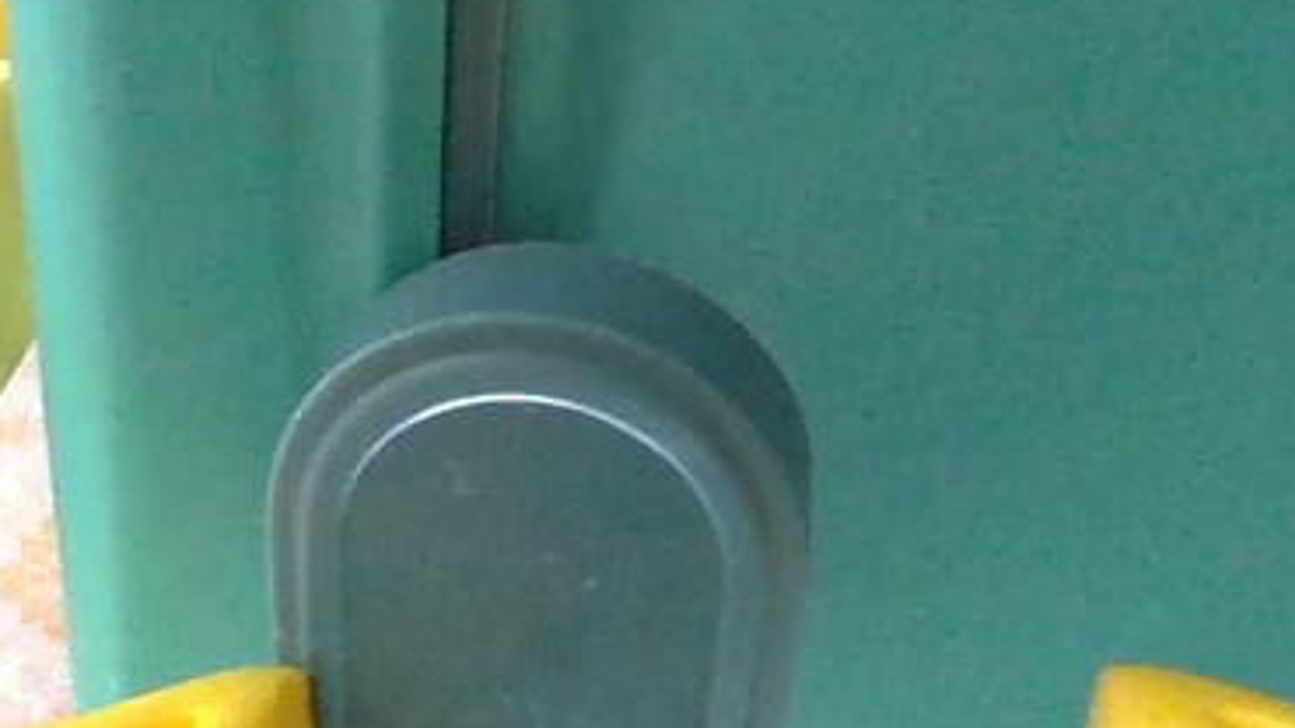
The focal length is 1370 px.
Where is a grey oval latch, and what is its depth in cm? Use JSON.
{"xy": [547, 582], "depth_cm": 8.2}
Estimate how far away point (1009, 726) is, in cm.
13.5
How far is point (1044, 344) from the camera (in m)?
0.116
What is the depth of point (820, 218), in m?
0.103
